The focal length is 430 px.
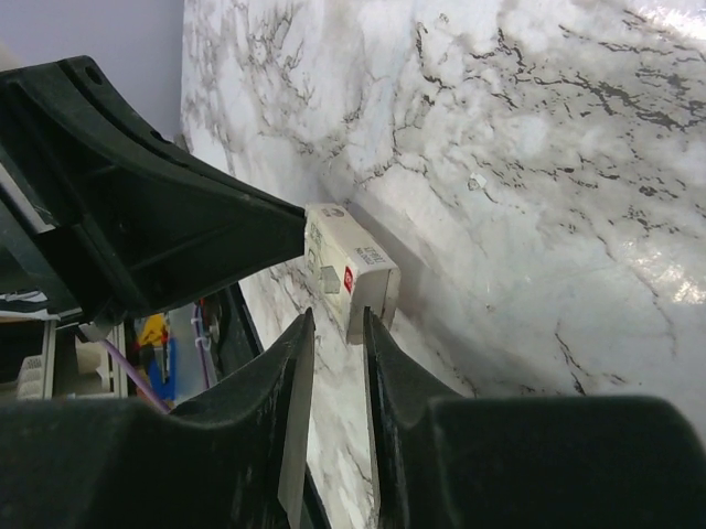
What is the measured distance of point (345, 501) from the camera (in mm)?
227

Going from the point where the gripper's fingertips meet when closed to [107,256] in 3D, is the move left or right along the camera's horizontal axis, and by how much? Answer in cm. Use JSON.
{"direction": "left", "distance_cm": 9.1}

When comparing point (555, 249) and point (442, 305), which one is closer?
point (555, 249)

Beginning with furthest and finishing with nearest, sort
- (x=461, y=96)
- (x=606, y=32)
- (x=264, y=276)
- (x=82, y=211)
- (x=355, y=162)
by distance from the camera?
(x=264, y=276)
(x=355, y=162)
(x=82, y=211)
(x=461, y=96)
(x=606, y=32)

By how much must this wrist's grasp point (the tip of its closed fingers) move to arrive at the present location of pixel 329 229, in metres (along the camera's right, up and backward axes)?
(-0.004, 0.034, -0.018)

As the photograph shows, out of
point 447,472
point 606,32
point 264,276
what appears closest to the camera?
point 447,472

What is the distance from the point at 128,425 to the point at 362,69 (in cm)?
17.9

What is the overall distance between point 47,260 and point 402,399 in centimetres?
14.4

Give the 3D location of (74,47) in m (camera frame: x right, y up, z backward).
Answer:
(-0.361, 0.281, -0.549)

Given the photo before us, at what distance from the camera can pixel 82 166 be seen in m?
0.16

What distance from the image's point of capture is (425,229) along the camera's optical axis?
0.511 feet

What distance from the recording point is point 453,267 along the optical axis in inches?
5.65

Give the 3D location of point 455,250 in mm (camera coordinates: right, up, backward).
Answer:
(33, 5, -143)

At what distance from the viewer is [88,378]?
246.7 centimetres

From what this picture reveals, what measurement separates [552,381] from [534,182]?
0.174 feet

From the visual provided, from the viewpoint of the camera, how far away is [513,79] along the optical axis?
118 millimetres

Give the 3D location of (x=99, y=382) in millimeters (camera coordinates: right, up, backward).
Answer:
(-1463, -664, -2450)

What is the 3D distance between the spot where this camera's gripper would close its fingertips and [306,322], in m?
0.01

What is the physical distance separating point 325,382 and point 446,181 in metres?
0.14

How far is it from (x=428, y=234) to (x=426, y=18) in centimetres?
7.4

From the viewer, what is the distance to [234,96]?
36.8 centimetres

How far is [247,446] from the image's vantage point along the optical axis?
0.07m

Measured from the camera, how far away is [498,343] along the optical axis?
129 mm

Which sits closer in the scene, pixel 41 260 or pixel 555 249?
pixel 555 249

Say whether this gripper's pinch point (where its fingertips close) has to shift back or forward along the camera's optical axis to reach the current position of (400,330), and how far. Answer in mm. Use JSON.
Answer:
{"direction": "forward", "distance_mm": 24}

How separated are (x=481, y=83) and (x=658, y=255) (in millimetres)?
70

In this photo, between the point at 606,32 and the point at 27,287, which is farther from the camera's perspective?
the point at 27,287
